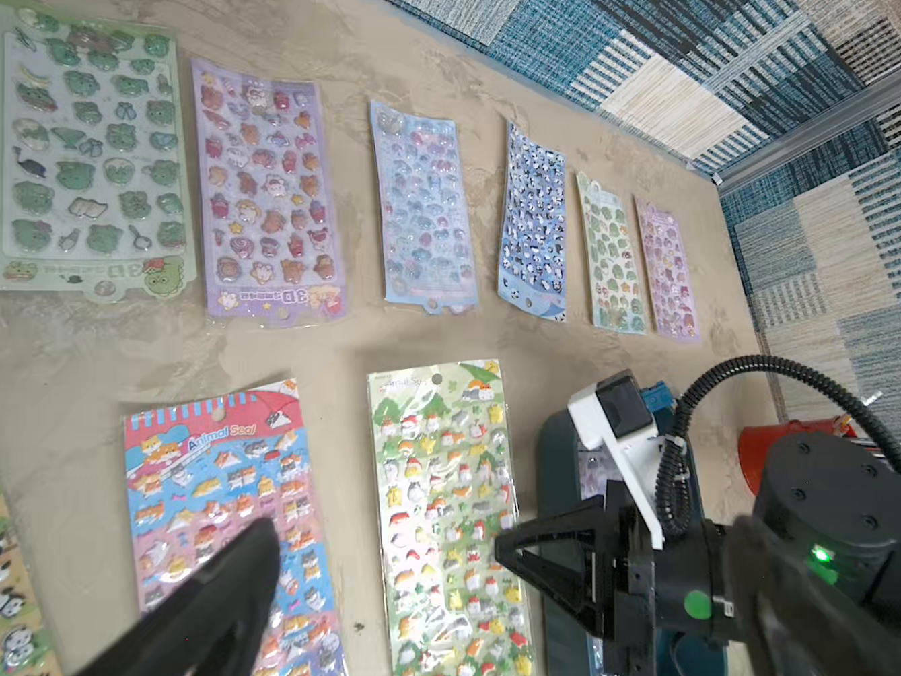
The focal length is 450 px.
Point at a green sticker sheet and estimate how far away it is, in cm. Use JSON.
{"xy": [90, 196], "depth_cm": 28.5}
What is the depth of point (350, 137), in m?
0.415
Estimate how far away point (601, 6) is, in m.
0.560
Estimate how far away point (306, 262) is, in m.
0.351
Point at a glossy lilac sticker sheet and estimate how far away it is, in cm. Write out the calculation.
Position in the image: (430, 281)
Opposite edges: (416, 116), (433, 313)
Apparent size = sqrt((433 - 416)**2 + (313 - 116)**2) = 198 px
Real size ~ 19.5 cm
Distance = focal length * real size / apparent size = 450 * 19.5 / 198 = 44.3 cm
